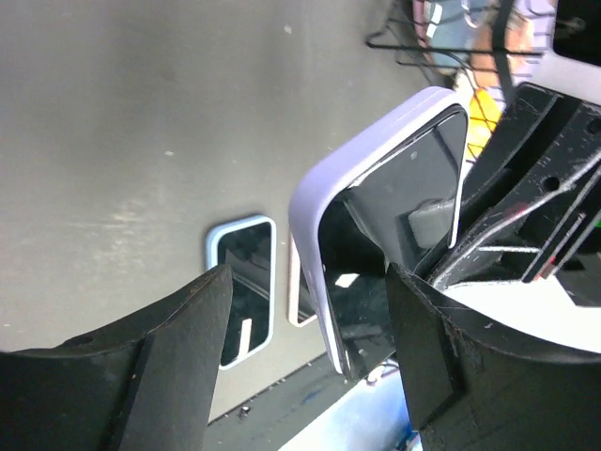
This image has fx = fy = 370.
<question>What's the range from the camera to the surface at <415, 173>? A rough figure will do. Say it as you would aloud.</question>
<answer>One hundred thirty millimetres.</answer>
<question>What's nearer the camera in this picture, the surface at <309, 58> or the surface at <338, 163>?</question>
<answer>The surface at <338, 163>.</answer>
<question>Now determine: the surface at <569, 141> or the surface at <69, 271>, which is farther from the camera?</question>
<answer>The surface at <69, 271>.</answer>
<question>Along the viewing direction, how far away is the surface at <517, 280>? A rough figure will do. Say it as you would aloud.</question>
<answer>Two hundred twelve millimetres.</answer>
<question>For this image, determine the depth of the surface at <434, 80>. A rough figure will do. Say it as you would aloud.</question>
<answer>Five hundred seventy-eight millimetres.</answer>
